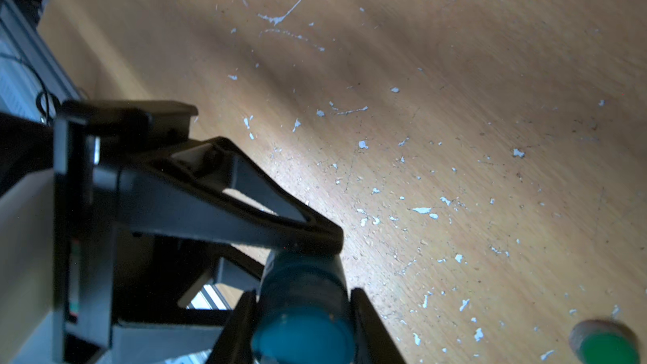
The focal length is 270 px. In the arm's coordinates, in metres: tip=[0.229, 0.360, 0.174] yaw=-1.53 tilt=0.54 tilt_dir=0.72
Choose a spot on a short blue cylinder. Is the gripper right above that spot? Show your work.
Short blue cylinder: at (302, 333)
Where the gripper would land: (295, 305)
Offset right in the picture ≈ 0.008 m
Offset up in the picture ≈ 0.002 m
Picture right, in the arm's axes = (cos(yaw), sin(yaw)) = (cos(-1.53), sin(-1.53)) = (0.041, -0.999)
Picture up, in the arm's axes = (-sin(yaw), cos(yaw)) = (0.999, 0.041)
Move = offset right · picture right + offset up · picture up = 0.008 · (0.041, -0.999) + 0.002 · (0.999, 0.041) = (0.002, -0.008) m
Target = tip + move = (0.229, 0.360) + (0.002, -0.008) = (0.231, 0.352) m
Length of the move = √(0.002² + (-0.008)²) = 0.008 m
Lined up (within 0.02 m)? 0.008 < 0.02, so yes
